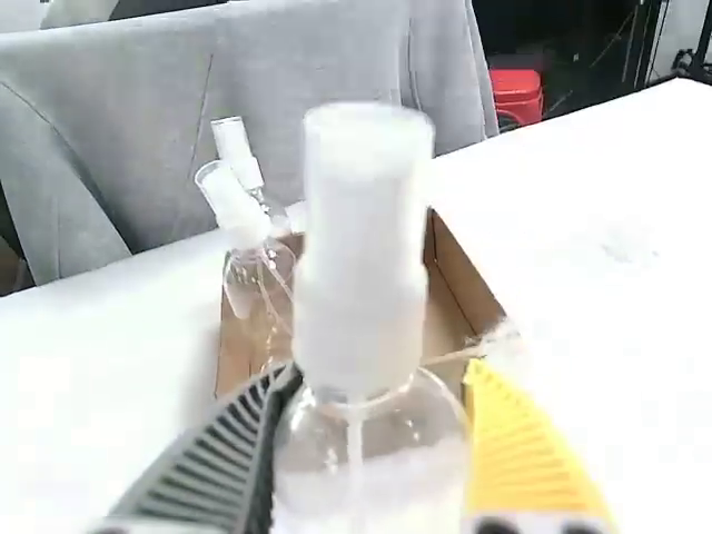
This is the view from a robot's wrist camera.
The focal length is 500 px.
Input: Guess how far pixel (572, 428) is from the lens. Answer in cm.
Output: 26.2 cm
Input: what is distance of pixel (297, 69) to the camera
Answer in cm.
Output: 48.3 cm
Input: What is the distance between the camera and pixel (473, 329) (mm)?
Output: 343 mm
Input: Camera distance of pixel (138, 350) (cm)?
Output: 39.6 cm
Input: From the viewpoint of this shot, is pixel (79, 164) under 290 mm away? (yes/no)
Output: No
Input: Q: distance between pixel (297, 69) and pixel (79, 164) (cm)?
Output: 22.3 cm
